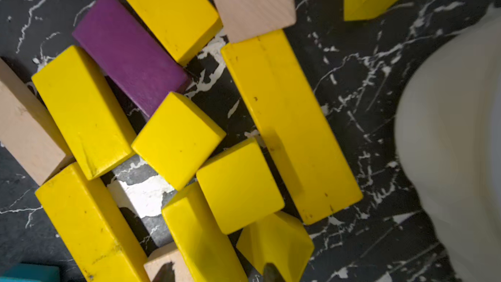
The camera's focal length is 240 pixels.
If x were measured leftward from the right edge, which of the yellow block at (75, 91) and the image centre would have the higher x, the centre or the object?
the object
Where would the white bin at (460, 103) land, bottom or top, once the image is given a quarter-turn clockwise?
bottom
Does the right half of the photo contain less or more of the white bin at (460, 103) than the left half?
more
